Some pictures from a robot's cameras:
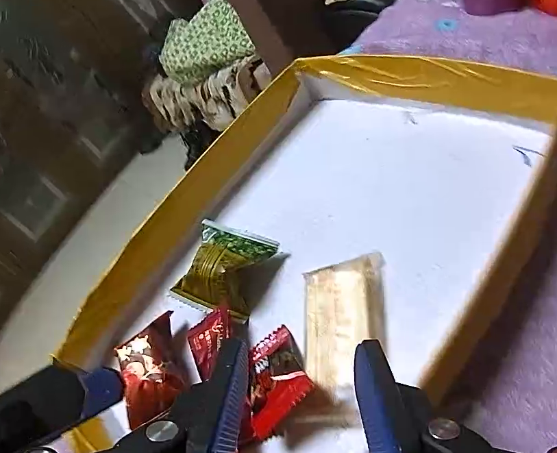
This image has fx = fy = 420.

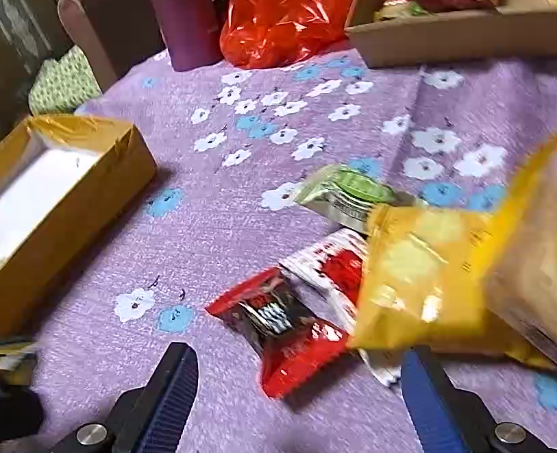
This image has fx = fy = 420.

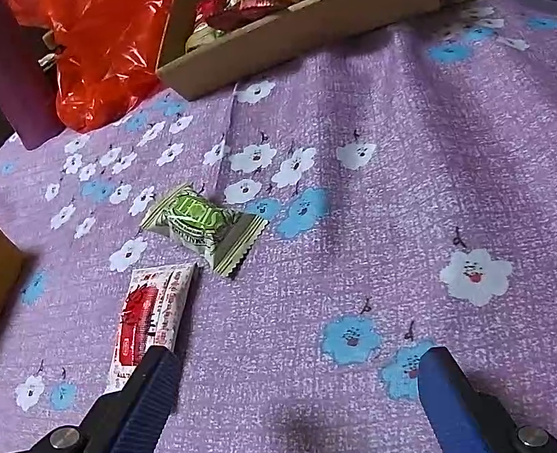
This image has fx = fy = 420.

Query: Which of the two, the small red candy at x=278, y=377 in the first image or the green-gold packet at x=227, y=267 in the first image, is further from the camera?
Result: the green-gold packet
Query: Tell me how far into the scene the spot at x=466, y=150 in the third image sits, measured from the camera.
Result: 18 centimeters
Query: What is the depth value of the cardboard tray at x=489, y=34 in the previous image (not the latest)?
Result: 23 centimeters
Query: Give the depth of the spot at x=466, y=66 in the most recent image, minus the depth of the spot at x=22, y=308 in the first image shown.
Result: -241 centimeters
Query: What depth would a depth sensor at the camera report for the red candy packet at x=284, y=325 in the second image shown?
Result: 16 centimeters
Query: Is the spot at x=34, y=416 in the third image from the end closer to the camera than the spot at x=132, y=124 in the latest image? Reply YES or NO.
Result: YES
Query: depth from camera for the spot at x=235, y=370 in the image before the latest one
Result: 17 centimeters
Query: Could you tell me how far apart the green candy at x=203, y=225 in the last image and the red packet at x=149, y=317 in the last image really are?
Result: 5 centimeters
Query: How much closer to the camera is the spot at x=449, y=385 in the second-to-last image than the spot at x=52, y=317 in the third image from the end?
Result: 213 centimeters
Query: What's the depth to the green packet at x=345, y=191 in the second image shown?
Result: 19 centimeters
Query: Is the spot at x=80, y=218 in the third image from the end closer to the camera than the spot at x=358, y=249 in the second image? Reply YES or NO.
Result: NO
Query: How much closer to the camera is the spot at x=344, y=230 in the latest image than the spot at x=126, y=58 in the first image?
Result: 264 centimeters
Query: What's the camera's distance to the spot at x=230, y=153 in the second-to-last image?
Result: 29 centimeters
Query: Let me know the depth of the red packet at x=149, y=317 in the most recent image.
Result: 18 centimeters
